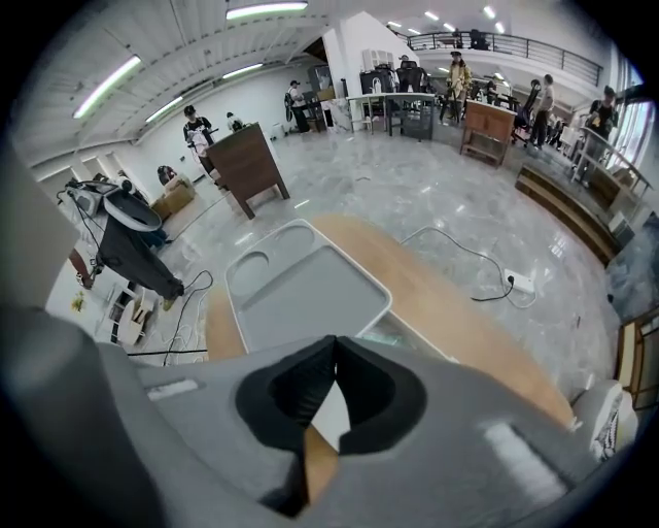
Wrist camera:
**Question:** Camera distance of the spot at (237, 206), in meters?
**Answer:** 1.750m

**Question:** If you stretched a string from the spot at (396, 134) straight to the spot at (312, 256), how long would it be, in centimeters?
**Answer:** 349.4cm

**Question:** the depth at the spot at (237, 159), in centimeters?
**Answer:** 103.5cm

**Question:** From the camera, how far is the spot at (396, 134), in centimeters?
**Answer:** 243.2cm

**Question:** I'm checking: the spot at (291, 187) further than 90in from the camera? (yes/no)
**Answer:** No

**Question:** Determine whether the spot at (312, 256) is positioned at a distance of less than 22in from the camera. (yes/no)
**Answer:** Yes

